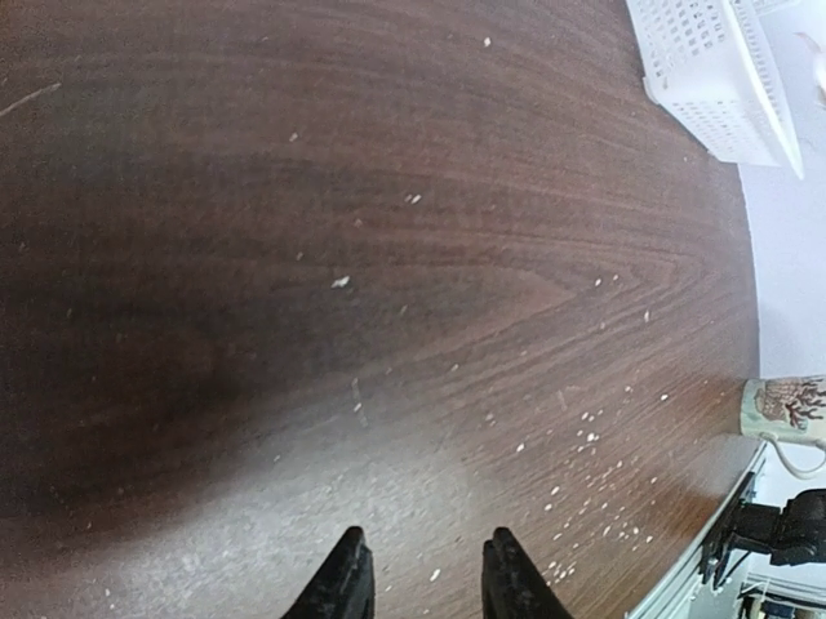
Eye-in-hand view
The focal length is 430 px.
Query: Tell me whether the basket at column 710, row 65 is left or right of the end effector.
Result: right
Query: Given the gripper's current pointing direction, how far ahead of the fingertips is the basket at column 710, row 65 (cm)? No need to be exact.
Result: 24
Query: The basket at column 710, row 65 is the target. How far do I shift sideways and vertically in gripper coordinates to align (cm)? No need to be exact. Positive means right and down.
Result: 22, -17
